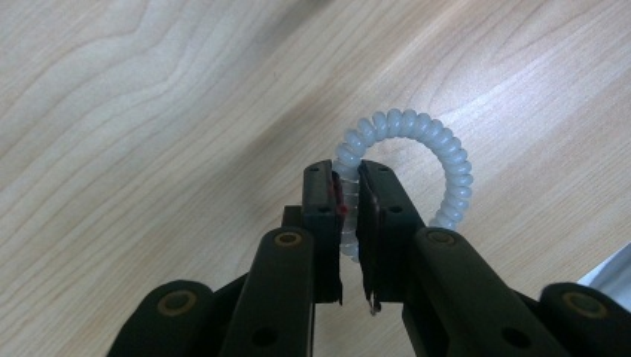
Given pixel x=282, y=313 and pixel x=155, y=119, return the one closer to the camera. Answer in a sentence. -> Pixel x=282, y=313 is the nearer one.
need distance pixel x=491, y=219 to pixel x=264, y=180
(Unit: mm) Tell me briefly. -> Looks like 119 mm.
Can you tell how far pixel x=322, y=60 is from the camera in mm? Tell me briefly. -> Roughly 152 mm.
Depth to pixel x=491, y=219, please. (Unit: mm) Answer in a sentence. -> The depth is 167 mm.
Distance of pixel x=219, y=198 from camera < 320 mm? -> Yes
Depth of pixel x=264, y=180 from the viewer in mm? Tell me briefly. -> Maybe 159 mm.
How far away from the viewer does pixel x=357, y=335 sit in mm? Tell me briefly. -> Approximately 174 mm.
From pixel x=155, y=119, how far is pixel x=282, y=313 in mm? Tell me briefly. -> Around 131 mm, point to point.
